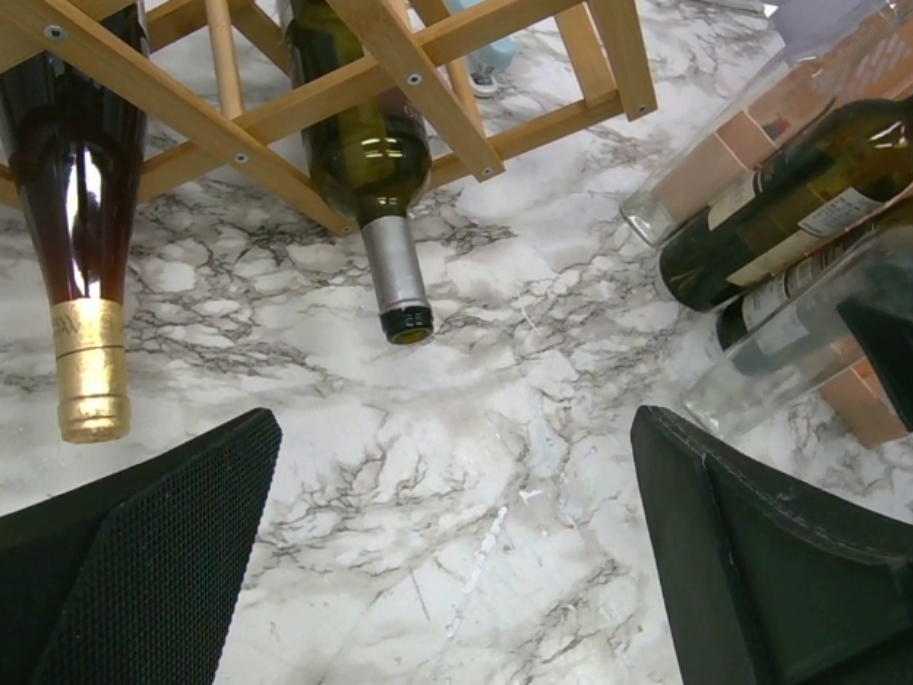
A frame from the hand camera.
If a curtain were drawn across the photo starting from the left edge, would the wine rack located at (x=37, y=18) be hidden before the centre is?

yes

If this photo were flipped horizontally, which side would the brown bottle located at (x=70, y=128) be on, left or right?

right

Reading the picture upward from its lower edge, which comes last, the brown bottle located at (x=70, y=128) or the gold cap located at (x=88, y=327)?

the brown bottle

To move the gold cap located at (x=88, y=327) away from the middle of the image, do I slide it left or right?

left

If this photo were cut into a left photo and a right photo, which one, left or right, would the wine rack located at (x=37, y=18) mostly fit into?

left

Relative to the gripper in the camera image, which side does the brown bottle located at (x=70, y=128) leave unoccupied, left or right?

right

